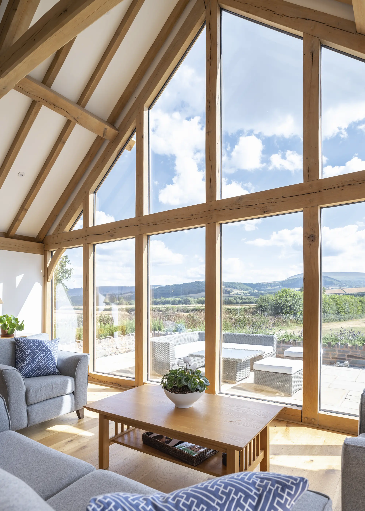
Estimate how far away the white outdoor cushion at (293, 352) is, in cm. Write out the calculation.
Endpoints: (284, 352), (302, 353)
Physical span ≈ 19.4 cm
Span in pixels = √((302 − 284)² + (353 − 352)²) = 18 px
Focal length ≈ 350 px
Depth = focal length × physical span / span in pixels = 350 × 19.4 / 18 = 377.2 cm
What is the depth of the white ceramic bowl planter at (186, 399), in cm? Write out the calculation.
Endpoints: (163, 390), (204, 391)
Physical span ≈ 29.7 cm
Span in pixels = √((204 − 163)² + (391 − 390)²) = 41 px
Depth = focal length × physical span / span in pixels = 350 × 29.7 / 41 = 253.5 cm
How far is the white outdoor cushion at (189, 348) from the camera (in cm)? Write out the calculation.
Endpoints: (174, 352), (205, 345)
Physical span ≈ 38.6 cm
Span in pixels = √((205 − 174)² + (352 − 345)²) = 32 px
Depth = focal length × physical span / span in pixels = 350 × 38.6 / 32 = 422.2 cm
